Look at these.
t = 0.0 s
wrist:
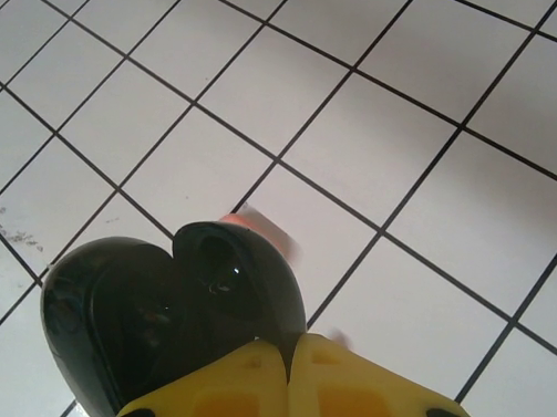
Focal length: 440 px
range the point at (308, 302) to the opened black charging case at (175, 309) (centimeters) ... 23.3
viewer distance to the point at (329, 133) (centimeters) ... 34.7
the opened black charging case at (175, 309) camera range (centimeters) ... 8.1
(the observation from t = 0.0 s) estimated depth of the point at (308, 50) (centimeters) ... 37.8
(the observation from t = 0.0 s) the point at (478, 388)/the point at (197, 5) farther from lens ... point at (197, 5)
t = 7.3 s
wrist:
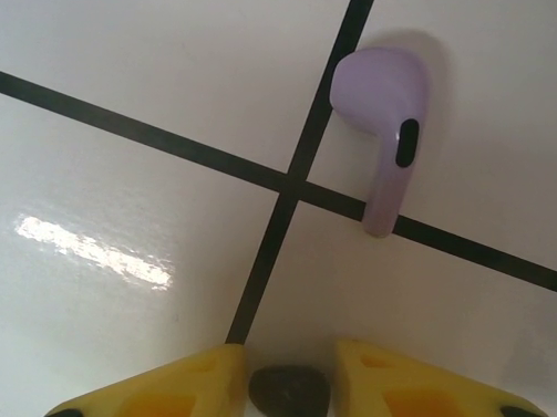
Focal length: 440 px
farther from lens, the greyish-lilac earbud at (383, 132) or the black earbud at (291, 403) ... black earbud
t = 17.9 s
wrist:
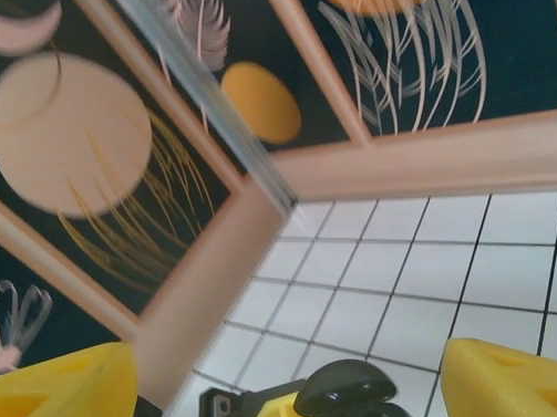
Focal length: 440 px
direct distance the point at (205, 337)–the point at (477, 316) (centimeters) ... 47.4
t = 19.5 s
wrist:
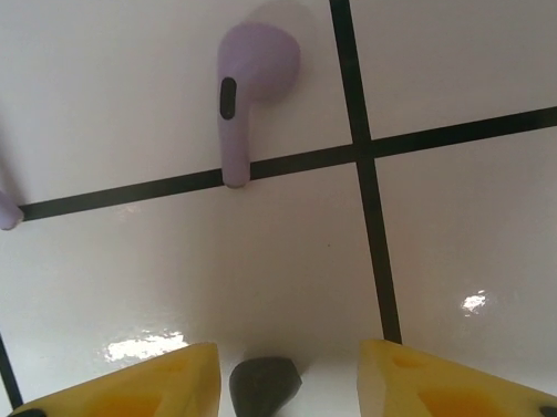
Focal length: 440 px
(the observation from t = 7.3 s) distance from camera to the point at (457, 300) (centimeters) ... 8.8
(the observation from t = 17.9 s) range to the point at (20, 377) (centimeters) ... 7.4
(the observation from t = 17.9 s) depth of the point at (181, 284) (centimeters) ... 81.8
